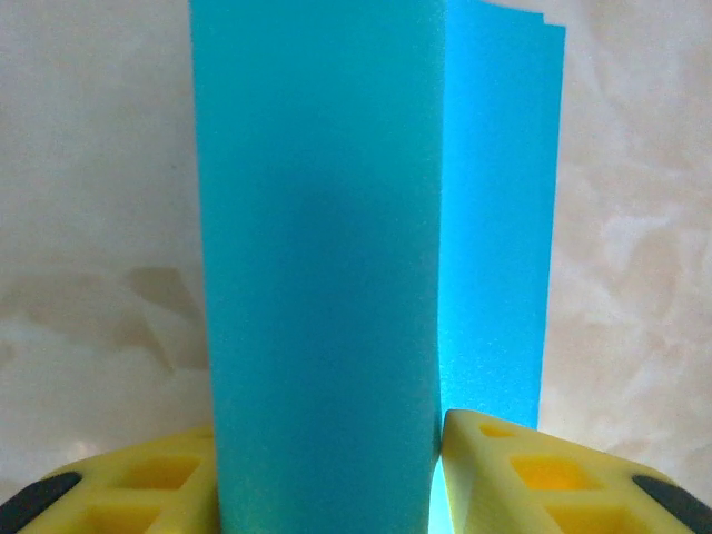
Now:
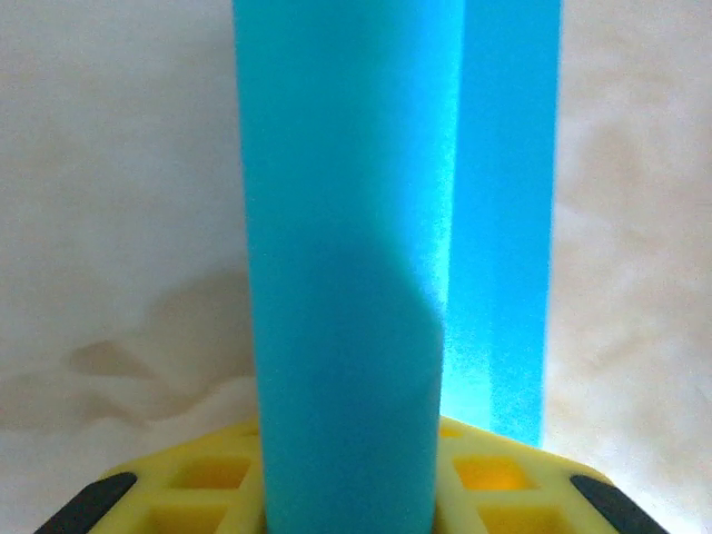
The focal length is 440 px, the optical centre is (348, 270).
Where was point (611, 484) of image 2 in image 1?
on the gripper
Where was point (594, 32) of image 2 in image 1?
[665, 150]
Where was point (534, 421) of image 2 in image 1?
hidden
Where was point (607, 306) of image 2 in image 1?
[621, 401]
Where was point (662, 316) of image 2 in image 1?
[666, 429]
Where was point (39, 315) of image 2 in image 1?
[124, 223]
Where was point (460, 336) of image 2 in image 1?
[490, 380]
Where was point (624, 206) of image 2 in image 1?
[656, 310]
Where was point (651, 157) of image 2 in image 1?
[687, 273]
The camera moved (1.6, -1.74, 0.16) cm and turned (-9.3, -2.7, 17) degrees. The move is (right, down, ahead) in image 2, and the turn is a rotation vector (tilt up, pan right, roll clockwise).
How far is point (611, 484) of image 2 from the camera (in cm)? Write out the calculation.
In image 1: it moves with the camera, so can't triangulate
Depth ≈ 6.3 cm
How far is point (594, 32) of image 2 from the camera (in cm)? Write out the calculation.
In image 1: (665, 150)
Lens distortion: small
Without the rotation = (665, 150) rotated by (9.3, 2.7, -17) degrees = (658, -40)
Parallax in y = -40 - 32 = -72 px
Pixels from centre = -40 - 270 = -310 px
Depth = (focal length · move down - pixels from centre · move ahead) / parallax = (440 · (-1.74) - (-310) · 0.16) / (-72) = (-765.6 - (-49.6)) / (-72) = -716 / (-72) = 9.9 cm
